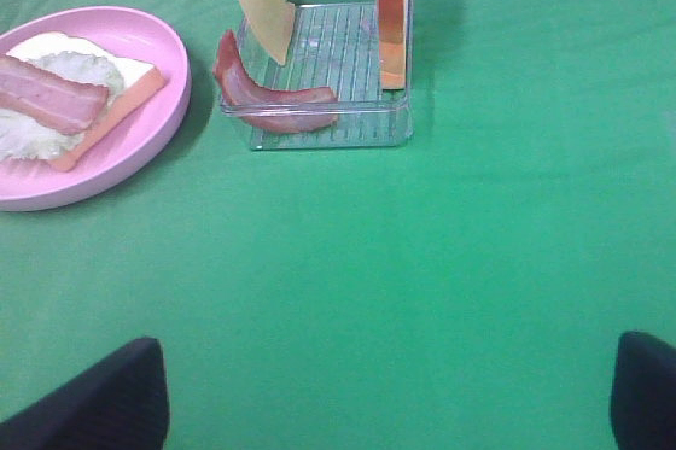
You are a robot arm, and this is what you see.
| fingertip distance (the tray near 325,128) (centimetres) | 33.3 |
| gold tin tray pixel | Not visible |
